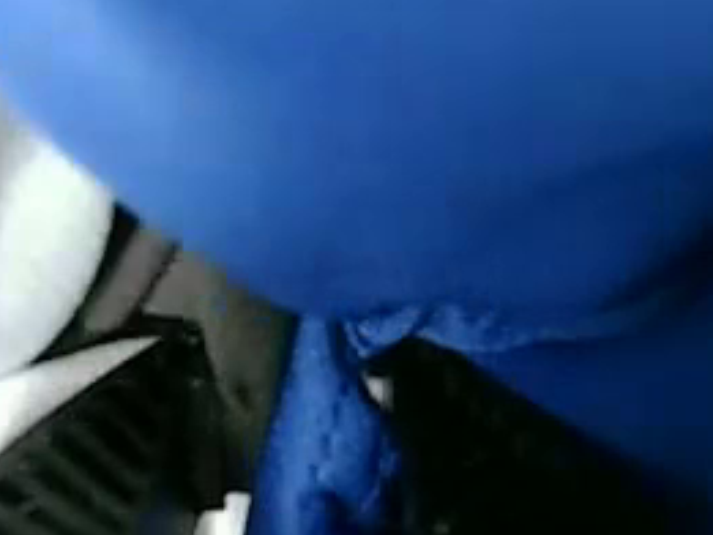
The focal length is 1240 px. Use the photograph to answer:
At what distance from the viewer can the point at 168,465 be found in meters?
0.110

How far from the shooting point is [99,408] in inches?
4.42

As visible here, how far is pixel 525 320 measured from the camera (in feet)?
0.416

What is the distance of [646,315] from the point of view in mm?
126
